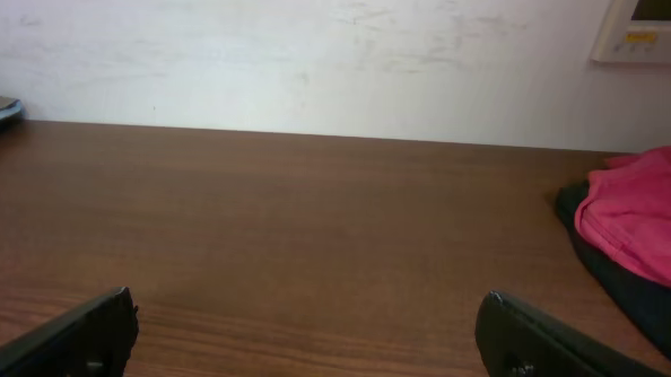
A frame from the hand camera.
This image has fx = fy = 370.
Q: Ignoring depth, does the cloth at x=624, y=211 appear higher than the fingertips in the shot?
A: Yes
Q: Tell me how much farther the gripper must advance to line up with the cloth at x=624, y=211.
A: 25.2 centimetres
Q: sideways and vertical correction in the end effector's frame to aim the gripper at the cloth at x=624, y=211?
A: Right 32.4 centimetres, down 12.0 centimetres
